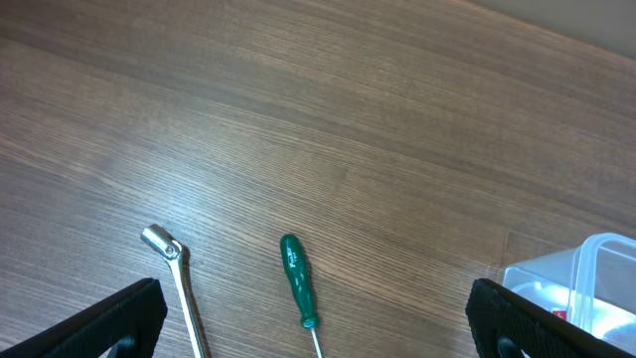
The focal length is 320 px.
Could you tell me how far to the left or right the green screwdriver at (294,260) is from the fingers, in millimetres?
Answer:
left 19
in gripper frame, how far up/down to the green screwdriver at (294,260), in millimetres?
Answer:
down 99
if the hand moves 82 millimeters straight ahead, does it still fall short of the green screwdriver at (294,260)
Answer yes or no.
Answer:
yes
